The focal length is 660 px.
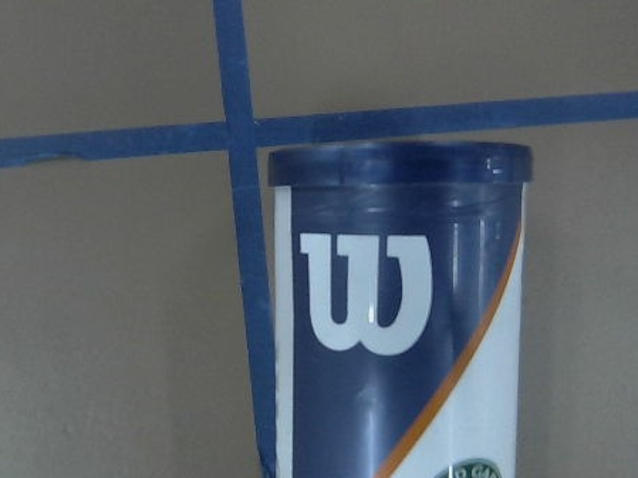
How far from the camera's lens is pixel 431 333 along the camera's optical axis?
168 millimetres

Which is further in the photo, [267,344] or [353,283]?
[267,344]

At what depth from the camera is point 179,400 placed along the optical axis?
23.5 cm

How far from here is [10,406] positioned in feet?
0.749

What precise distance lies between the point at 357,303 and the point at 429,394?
0.098 ft

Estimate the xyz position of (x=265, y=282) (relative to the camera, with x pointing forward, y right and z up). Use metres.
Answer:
(0.236, -0.019, -0.016)

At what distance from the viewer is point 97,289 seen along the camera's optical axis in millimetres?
230

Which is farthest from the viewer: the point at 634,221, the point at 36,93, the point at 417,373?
the point at 634,221

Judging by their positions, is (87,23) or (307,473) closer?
(307,473)

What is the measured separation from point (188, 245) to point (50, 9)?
9.1cm

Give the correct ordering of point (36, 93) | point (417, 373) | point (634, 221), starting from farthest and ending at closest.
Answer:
1. point (634, 221)
2. point (36, 93)
3. point (417, 373)

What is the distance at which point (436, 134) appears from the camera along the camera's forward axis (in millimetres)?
238

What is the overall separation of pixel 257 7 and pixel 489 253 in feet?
0.393

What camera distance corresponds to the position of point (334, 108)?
0.235 m

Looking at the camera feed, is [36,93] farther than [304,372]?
Yes

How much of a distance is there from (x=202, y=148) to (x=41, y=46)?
2.49 inches

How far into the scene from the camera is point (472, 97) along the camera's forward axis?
24.0 cm

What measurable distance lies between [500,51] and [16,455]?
0.225m

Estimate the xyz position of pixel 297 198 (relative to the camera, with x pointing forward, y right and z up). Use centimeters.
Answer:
(17.7, -0.6, 1.1)

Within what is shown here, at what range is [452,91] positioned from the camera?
23.9cm

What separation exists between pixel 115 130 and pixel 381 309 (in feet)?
0.388

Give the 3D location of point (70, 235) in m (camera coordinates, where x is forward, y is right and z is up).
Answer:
(0.228, -0.087, 0.001)

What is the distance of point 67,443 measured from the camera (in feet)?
0.759
